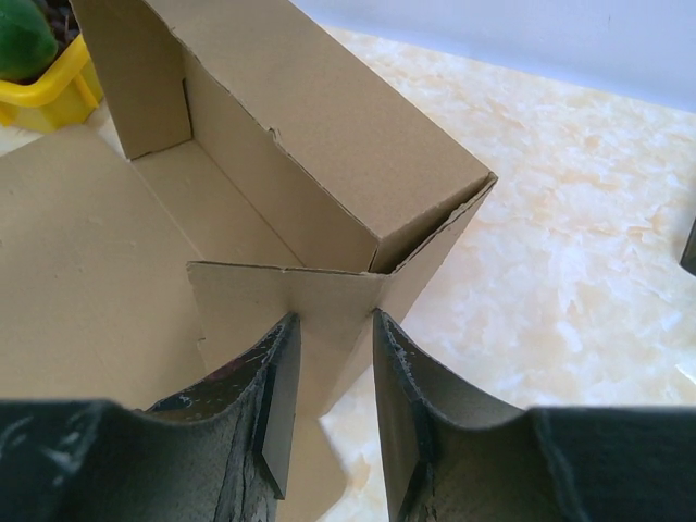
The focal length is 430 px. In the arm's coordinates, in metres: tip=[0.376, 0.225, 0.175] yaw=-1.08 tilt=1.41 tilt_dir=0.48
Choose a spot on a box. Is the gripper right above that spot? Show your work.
Box: pixel (237, 91)
Spot straight below the gripper: (336, 332)
Offset right in the image ≈ -0.044 m
Offset up in the image ≈ 0.096 m
Image right, in the arm's axes = (cos(yaw), sin(yaw)) = (cos(-1.08), sin(-1.08)) = (0.471, -0.882)
Image up, in the arm's axes = (-sin(yaw), cos(yaw)) = (0.882, 0.471)
Move = offset right × image right + offset up × image up = -0.044 × (0.471, -0.882) + 0.096 × (0.882, 0.471) = (0.064, 0.084) m
Goal = tip + move = (0.376, 0.225) + (0.064, 0.084) = (0.440, 0.309) m
Length of the move = √(0.064² + 0.084²) = 0.106 m
Lined up (within 0.02 m)? 0.106 ≥ 0.02, so no
